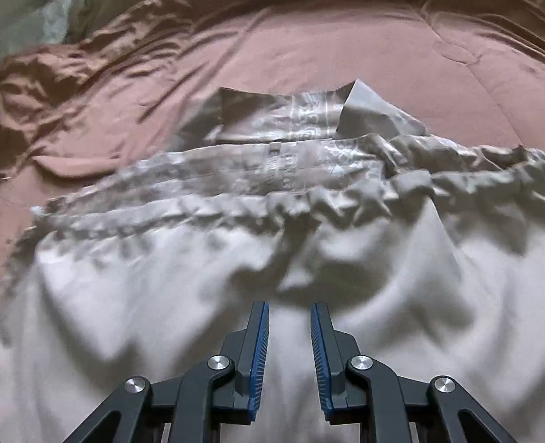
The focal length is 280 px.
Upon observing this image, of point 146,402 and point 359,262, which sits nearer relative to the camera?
point 146,402

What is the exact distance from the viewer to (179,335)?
5.57 inches

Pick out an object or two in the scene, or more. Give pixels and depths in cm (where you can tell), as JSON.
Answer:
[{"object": "large pale beige garment", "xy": [382, 277], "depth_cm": 13.8}, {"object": "gathered elastic waistband", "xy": [247, 205]}, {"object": "brown bedspread", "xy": [336, 54]}]

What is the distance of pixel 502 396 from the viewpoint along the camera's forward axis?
8.9 centimetres

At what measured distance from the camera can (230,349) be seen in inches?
3.75

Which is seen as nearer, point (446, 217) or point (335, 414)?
point (335, 414)

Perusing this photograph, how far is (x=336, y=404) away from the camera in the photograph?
68 mm

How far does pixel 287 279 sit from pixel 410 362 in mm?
80

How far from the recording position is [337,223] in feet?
0.506

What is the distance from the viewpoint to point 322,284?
0.471 ft

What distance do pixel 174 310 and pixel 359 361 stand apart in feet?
0.361

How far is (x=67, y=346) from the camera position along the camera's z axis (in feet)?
0.472

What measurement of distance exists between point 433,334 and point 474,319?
28mm

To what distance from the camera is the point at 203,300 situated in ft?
0.494

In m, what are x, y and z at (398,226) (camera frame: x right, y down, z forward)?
(0.071, 0.002, 0.148)

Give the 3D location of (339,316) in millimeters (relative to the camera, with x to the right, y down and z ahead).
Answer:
(34, 48, 134)

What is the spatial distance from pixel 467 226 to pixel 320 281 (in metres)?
0.102

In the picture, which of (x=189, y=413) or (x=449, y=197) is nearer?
(x=189, y=413)
